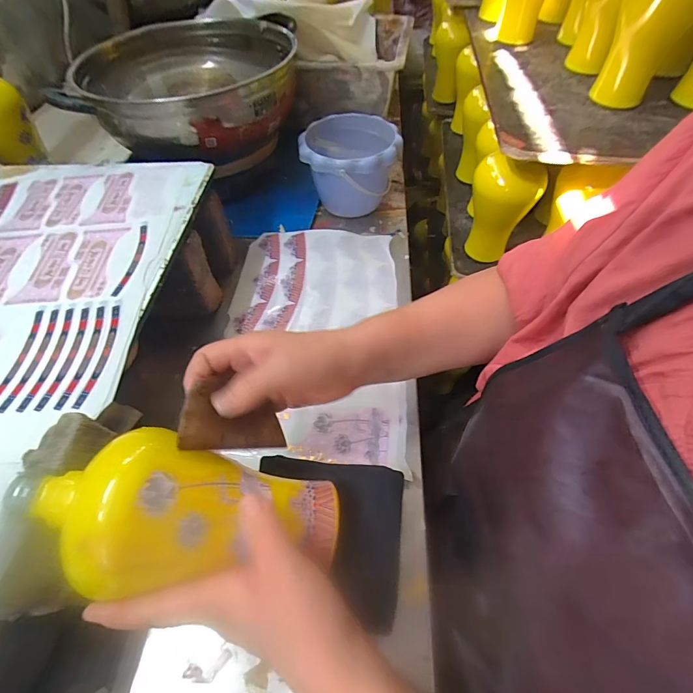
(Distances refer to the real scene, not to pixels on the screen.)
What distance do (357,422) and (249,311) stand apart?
0.753 feet

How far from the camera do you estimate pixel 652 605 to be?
0.526 feet

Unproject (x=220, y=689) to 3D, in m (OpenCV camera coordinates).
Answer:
(-0.101, 0.276, 0.301)

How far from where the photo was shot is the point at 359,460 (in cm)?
40.2

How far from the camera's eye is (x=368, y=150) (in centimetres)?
64.6

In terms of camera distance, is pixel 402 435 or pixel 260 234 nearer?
pixel 402 435

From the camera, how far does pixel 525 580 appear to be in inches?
8.19

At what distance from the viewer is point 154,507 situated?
219mm

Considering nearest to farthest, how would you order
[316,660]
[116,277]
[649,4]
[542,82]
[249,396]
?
1. [316,660]
2. [249,396]
3. [116,277]
4. [649,4]
5. [542,82]

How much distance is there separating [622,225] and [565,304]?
58mm

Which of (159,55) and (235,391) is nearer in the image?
(235,391)

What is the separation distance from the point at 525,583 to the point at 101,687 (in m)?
0.345

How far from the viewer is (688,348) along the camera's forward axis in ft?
0.590

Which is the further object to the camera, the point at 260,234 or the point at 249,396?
the point at 260,234

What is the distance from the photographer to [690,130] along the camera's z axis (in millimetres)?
196

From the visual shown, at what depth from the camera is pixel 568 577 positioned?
189 millimetres

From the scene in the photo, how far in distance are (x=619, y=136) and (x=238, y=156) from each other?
0.534 m

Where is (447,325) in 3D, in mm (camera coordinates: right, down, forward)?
(94, -20, 348)

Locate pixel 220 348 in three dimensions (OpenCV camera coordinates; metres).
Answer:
(-0.097, 0.001, 0.288)

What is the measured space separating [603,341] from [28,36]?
131.0 centimetres

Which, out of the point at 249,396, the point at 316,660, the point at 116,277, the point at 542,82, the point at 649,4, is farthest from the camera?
the point at 542,82

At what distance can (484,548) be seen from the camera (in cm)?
24.7

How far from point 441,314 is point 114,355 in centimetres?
29.5
